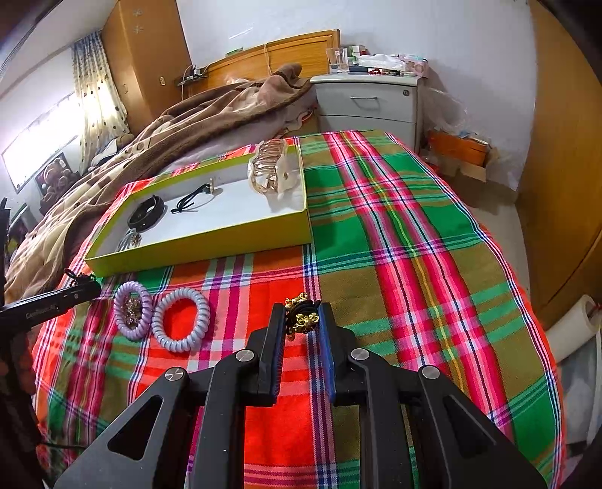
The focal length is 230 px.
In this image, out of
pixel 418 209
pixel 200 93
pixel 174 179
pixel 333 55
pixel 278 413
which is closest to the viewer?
pixel 278 413

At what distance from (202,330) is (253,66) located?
63.47 inches

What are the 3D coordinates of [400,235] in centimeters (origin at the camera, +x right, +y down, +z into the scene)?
(8.4, -1.5, 18.0)

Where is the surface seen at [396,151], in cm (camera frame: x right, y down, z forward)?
(13.5, -14.2, 28.3)

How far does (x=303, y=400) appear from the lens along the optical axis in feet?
0.360

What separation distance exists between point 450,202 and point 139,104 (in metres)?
2.298

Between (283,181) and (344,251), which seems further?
(283,181)

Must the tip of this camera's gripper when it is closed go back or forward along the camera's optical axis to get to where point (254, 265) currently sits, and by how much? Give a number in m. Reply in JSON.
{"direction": "forward", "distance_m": 0.055}

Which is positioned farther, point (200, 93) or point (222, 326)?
point (200, 93)

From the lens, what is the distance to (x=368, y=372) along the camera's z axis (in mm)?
65

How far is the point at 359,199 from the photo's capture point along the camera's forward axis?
0.723ft

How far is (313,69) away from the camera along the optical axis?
3.126 ft

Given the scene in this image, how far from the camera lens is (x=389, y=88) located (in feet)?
1.928

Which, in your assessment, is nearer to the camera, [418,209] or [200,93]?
[418,209]

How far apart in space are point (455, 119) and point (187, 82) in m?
1.962

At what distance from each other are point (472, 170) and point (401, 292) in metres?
1.001

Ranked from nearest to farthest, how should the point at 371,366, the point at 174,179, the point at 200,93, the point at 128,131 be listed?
the point at 371,366, the point at 174,179, the point at 200,93, the point at 128,131

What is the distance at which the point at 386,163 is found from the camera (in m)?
0.262

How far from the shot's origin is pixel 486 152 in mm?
706

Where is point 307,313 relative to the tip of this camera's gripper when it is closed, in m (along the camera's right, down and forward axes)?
(0.003, -0.005, -0.012)

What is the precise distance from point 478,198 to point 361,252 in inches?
43.37

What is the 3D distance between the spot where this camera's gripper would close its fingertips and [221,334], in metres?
0.061

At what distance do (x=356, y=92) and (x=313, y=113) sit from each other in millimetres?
220

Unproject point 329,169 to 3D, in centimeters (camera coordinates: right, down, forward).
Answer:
(3.8, -10.4, 27.6)

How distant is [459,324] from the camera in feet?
0.391

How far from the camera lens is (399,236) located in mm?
178

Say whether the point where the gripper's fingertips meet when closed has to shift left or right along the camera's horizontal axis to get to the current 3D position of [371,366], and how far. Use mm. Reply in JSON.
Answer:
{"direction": "right", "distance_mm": 23}
